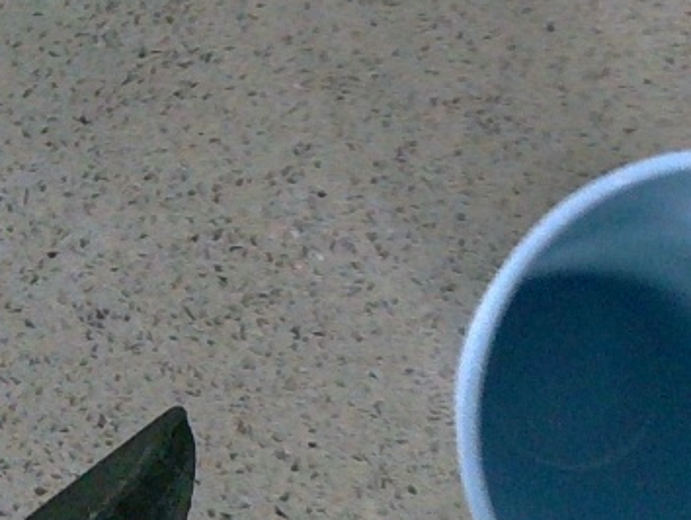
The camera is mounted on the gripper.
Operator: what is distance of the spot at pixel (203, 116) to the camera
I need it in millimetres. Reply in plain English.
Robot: The z-distance from the camera to the spot at pixel (203, 116) is 222 mm.
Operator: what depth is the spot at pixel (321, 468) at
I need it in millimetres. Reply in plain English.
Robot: From the viewpoint of this photo, the spot at pixel (321, 468) is 204 mm away.
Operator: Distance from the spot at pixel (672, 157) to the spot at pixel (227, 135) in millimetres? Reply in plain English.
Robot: The distance of the spot at pixel (227, 135) from the spot at pixel (672, 157) is about 140 mm.
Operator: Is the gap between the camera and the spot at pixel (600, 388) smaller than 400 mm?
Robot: yes
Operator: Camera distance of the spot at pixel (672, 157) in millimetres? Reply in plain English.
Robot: The distance between the camera and the spot at pixel (672, 157) comes out to 105 mm.
